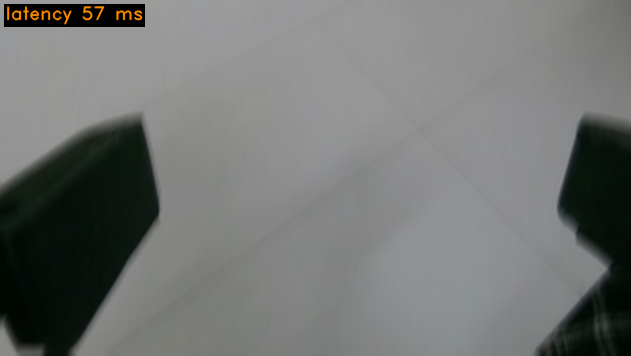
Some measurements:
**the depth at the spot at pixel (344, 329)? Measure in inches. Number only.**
6.7

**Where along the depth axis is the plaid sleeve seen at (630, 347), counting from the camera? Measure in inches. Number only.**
6.6

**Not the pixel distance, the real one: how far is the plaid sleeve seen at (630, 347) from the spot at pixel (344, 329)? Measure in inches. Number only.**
4.8

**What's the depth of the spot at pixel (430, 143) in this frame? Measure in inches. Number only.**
8.3

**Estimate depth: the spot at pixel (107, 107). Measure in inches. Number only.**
8.2

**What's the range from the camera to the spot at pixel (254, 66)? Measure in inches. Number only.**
8.9

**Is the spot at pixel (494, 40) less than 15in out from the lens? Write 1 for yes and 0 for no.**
1

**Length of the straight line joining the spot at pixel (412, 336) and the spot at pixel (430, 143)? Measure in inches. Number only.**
3.8

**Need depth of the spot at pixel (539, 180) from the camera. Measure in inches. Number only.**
8.1

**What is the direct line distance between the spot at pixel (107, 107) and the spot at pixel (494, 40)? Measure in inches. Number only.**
8.8

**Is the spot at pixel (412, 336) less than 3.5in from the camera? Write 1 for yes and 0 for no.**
0

